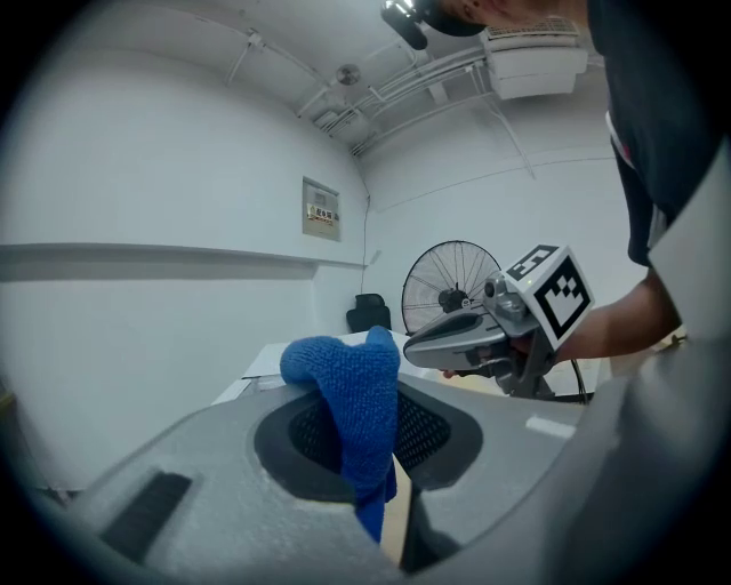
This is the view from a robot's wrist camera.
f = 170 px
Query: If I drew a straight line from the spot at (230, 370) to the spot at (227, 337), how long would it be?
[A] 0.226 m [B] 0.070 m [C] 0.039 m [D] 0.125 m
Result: A
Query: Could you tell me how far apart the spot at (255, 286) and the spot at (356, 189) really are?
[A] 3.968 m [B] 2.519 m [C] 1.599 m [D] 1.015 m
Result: C
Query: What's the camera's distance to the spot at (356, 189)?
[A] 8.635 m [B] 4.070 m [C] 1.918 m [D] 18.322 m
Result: C
